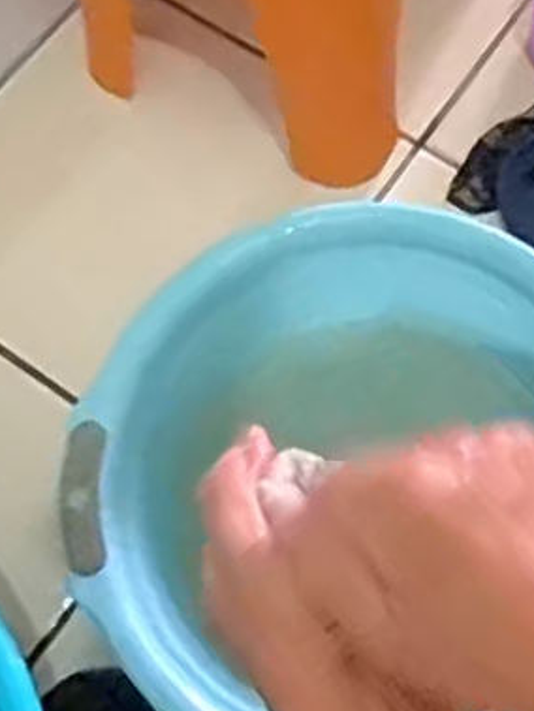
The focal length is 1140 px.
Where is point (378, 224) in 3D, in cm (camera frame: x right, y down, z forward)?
(7.0, -8.2, 70.5)

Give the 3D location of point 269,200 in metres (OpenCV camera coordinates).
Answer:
(0.003, -0.120, 0.874)

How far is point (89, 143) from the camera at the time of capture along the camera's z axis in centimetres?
88.0

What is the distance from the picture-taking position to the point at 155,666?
0.635 metres

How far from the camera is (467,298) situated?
71.1 centimetres

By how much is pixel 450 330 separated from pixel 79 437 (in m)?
0.239

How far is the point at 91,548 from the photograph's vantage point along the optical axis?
658 mm

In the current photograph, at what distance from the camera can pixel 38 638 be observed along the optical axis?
0.755 meters

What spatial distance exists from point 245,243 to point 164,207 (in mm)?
208

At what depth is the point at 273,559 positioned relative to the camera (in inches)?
15.35

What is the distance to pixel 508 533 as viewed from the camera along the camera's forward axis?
1.155ft

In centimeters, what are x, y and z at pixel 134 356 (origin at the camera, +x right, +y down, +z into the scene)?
(-7.7, -0.1, 68.3)

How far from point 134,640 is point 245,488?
0.791 feet

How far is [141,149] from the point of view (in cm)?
88.2

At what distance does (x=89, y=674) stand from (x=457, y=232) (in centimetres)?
35.9

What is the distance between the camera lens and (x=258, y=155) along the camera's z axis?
87.1 cm

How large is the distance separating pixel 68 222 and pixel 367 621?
23.04 inches
